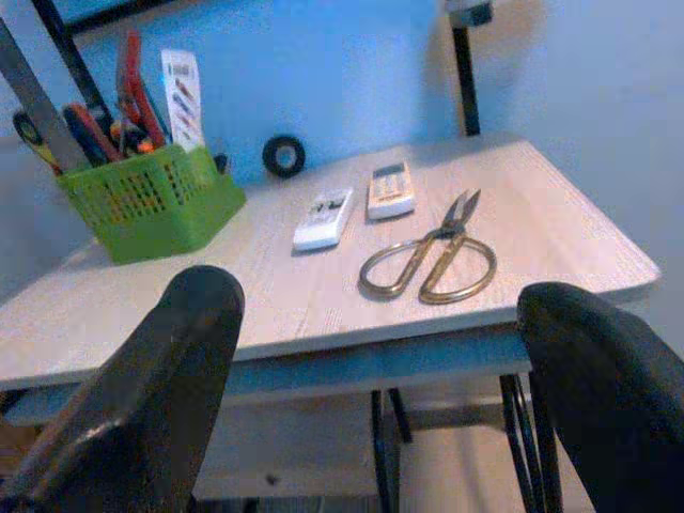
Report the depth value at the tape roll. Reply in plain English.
Its depth is about 27.0 in.
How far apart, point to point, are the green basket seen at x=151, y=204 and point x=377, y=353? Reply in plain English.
About 12.5 in apart.
